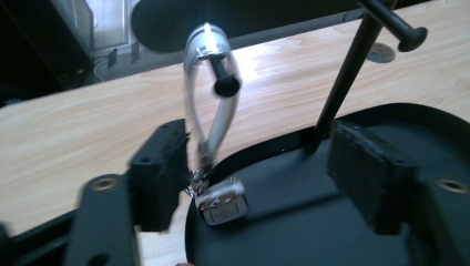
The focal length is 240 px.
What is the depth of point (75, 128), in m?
0.303
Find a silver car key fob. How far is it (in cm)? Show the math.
Location: (221, 204)
Edges: (201, 213), (243, 193)
Size in the image = √((243 - 201)² + (213 - 193)²) = 47 px
Physical size ≈ 3.8 cm
Depth = focal length · physical size / size in the image = 240 · 3.8 / 47 = 19.4 cm
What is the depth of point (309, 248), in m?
0.207
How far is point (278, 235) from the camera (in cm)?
21.5
